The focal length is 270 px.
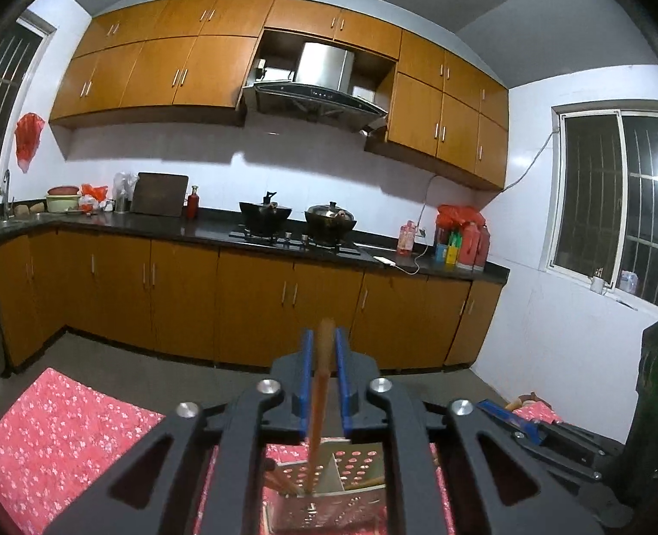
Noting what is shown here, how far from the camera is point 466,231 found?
178.1 cm

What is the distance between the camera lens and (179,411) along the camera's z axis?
0.194 ft

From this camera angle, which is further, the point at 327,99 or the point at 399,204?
the point at 399,204

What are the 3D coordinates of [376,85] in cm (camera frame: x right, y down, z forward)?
(37.4, -141.2, 167.4)

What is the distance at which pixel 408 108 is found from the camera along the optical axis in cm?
143.7

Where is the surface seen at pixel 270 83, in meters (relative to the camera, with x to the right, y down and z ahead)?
(-0.312, -1.009, 1.168)

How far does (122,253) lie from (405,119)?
1839mm

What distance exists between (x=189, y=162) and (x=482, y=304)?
91.72 inches

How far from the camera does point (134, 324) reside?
118.3cm

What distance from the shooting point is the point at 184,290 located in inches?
47.76

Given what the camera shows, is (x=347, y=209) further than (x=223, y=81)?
Yes

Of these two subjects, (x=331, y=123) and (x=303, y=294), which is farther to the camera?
(x=331, y=123)

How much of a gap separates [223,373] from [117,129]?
197.3 centimetres

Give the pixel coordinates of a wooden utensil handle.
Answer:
(320, 386)

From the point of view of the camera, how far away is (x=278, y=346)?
1.404 m

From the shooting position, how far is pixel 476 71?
4.745 feet

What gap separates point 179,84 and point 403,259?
5.858 ft

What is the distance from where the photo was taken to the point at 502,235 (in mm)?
1764

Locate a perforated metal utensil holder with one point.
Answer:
(325, 502)
